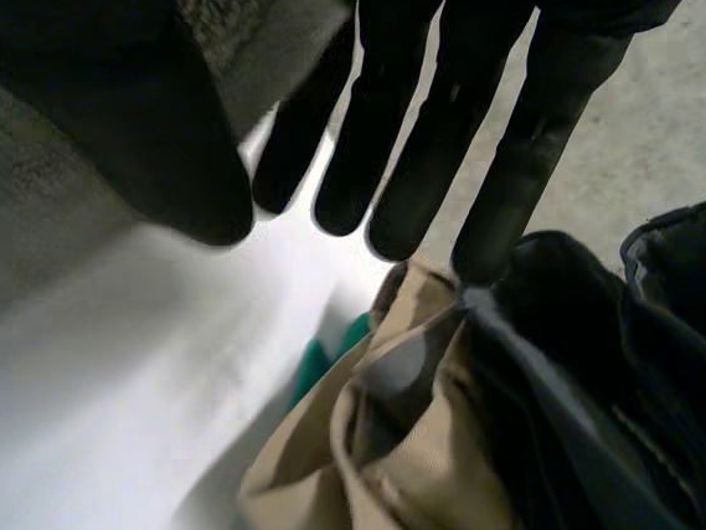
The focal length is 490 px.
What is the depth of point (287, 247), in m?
0.334
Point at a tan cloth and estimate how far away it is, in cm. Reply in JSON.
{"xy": [372, 482], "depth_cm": 13.0}
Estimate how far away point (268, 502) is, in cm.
13.6
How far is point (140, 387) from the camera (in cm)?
18.1
